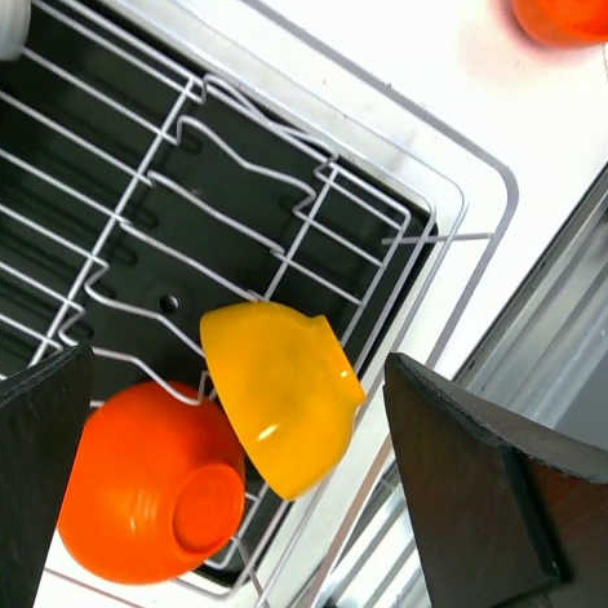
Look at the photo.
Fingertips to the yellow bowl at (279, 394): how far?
3.7 in
